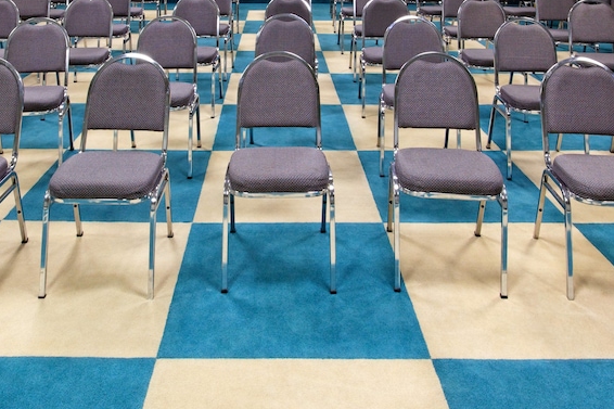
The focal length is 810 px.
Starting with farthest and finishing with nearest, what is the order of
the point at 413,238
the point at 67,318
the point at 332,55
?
the point at 332,55 → the point at 413,238 → the point at 67,318

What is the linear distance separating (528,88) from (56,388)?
12.6ft

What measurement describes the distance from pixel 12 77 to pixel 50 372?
1.79 m

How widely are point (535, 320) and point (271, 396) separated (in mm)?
1272

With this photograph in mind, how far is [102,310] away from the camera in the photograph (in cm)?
370

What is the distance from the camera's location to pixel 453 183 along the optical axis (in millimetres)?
3740

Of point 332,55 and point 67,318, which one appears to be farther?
point 332,55

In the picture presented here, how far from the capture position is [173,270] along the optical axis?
4.12 metres

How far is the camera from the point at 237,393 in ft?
9.91

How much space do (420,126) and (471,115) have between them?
0.29 m

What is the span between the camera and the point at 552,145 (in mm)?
6454

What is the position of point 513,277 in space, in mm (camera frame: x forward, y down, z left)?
(4001, 360, -1027)

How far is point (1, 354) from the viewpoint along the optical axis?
3.32 metres

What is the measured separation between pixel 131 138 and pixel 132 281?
97.3 inches

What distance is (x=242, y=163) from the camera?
13.0 ft

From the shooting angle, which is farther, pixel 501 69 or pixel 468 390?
pixel 501 69

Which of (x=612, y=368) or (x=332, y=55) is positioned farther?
(x=332, y=55)

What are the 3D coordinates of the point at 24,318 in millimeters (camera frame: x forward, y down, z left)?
(3621, 491, 1226)

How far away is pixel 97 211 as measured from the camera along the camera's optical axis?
499 cm

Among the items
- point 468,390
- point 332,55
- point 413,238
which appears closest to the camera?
point 468,390

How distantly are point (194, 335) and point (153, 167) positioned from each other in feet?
3.01

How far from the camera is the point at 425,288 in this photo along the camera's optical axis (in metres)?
3.89

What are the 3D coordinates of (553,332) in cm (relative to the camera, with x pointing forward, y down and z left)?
(344, 54, -105)
